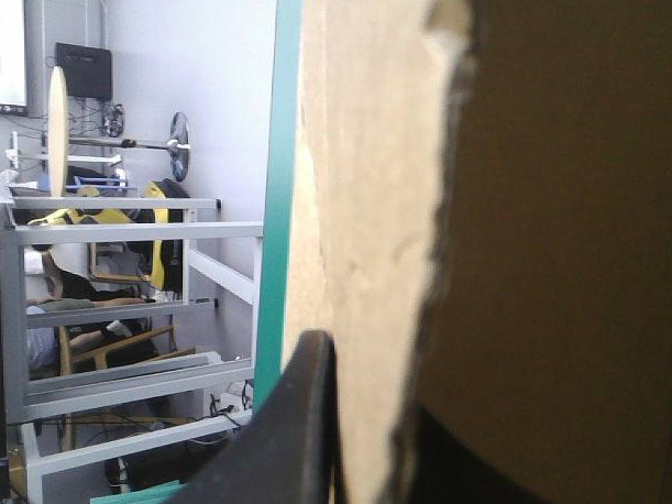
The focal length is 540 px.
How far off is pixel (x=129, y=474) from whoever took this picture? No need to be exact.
104 cm.

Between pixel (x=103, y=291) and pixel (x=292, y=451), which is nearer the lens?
Pixel (x=292, y=451).

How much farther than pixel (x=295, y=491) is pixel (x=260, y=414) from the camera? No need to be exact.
2 cm.

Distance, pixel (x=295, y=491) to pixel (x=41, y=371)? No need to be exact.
134 cm.

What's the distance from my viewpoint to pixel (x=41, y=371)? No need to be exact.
121 cm.

